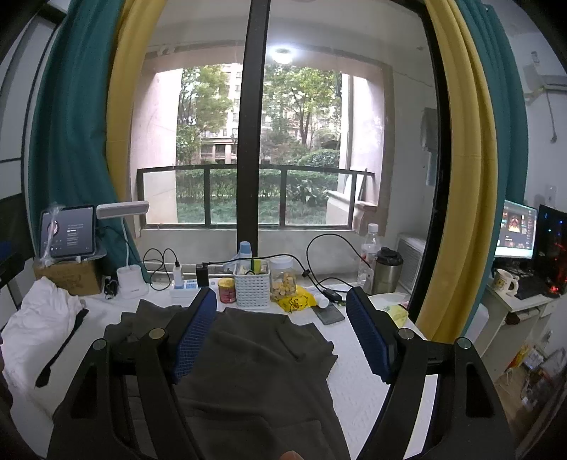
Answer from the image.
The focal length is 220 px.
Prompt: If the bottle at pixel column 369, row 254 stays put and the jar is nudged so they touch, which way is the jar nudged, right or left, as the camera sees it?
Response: right

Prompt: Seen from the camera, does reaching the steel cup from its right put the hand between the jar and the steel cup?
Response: no

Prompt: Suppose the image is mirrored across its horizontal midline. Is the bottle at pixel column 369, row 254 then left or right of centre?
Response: right

